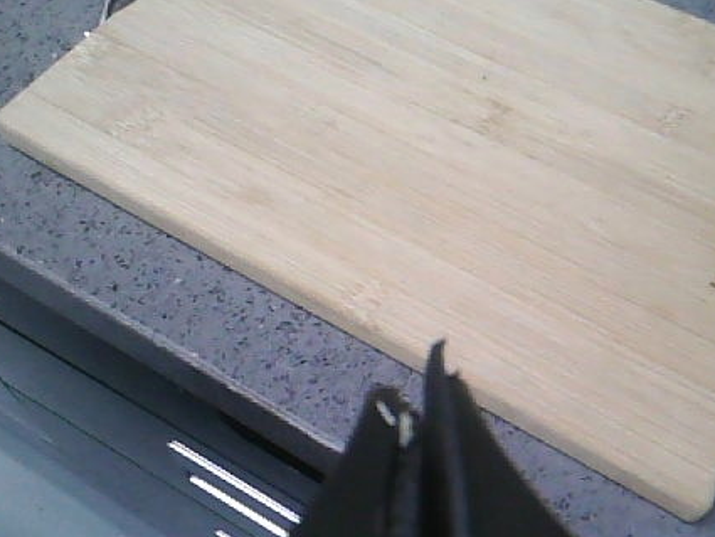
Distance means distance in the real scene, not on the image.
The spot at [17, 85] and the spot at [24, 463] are 31.0 in apart.
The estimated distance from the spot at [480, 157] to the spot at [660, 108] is 3.6 in.
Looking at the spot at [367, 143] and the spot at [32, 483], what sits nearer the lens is the spot at [367, 143].
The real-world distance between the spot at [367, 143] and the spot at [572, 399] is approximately 5.6 in.
